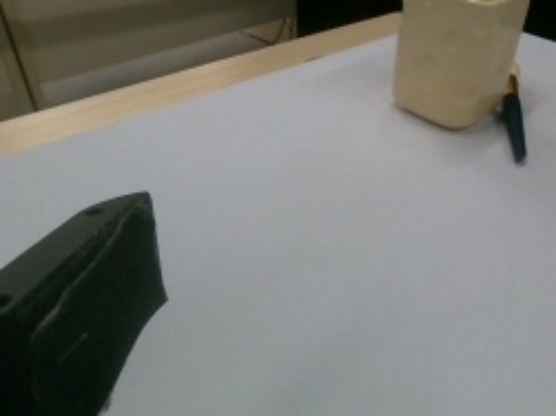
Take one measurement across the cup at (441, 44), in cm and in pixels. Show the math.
Actual size ~ 9.6 cm
Edges: (399, 34), (513, 63)
Size in the image = sqrt((513 - 399)**2 + (63 - 34)**2) = 118 px
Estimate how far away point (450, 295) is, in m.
0.26
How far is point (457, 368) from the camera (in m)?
0.22
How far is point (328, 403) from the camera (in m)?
0.21
